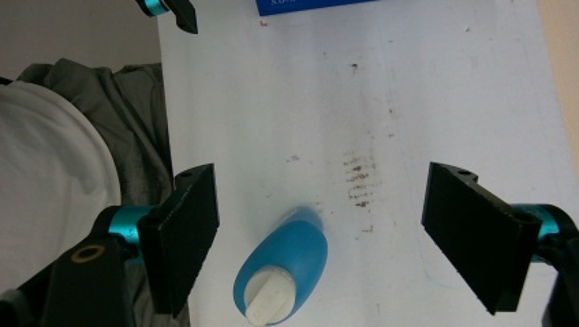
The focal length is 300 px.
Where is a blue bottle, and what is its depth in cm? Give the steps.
Pixel: (281, 269)
Edge pixels: (259, 244), (309, 294)
Apparent size = √((309 - 259)² + (294 - 244)²) = 71 px
True size ≈ 5.1 cm
Depth = focal length · true size / apparent size = 300 · 5.1 / 71 = 21.5 cm
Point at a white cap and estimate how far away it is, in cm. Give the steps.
Pixel: (271, 289)
Edge pixels: (245, 296), (294, 296)
Apparent size = 294 - 245 = 49 px
True size ≈ 3.1 cm
Depth = focal length · true size / apparent size = 300 · 3.1 / 49 = 19.0 cm
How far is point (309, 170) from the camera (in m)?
0.38
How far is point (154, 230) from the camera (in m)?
0.07
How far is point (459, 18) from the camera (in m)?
0.39
